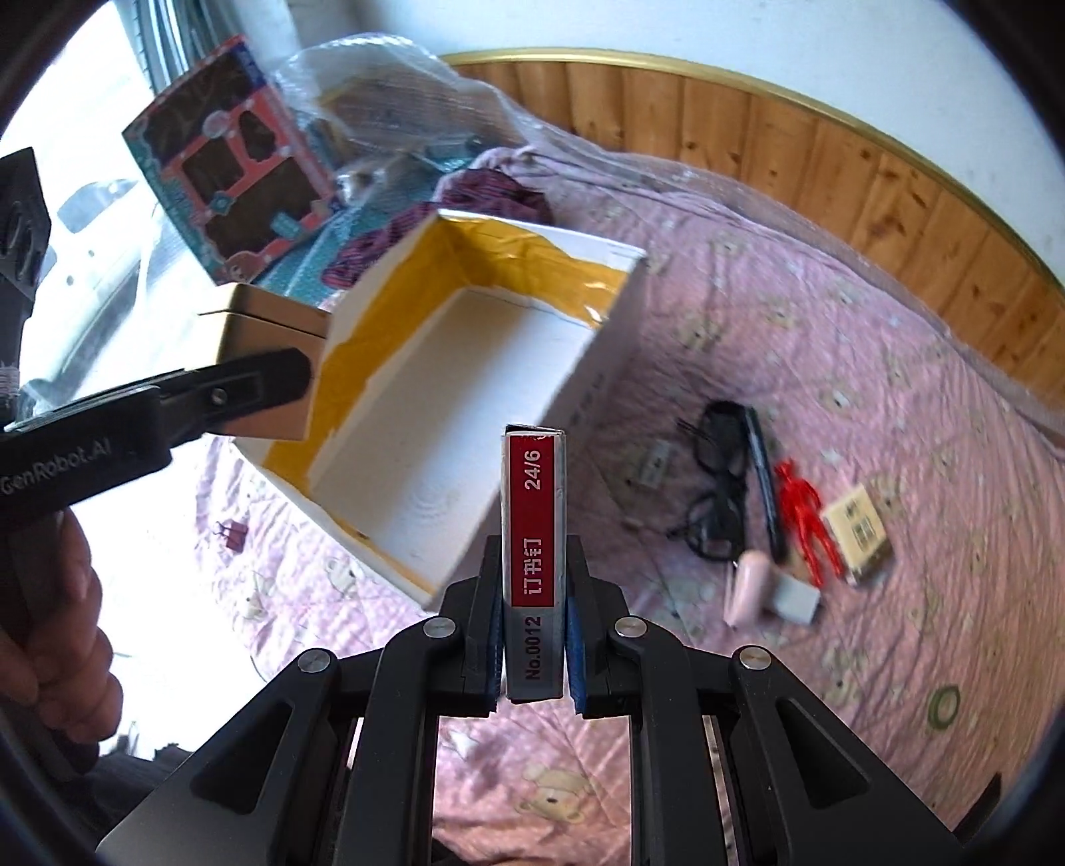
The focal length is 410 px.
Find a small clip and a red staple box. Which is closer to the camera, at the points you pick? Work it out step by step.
Small clip: pixel (232, 534), depth ≈ 36.5 cm
Red staple box: pixel (535, 534), depth ≈ 9.3 cm
Compare the depths: 9.3 < 36.5
Closer to the camera: red staple box
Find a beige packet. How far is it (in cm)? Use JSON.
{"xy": [858, 534], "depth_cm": 26.1}
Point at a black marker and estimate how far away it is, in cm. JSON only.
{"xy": [763, 481], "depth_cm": 30.5}
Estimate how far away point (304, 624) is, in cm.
31.5
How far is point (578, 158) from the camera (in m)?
0.52
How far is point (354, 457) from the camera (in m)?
0.39
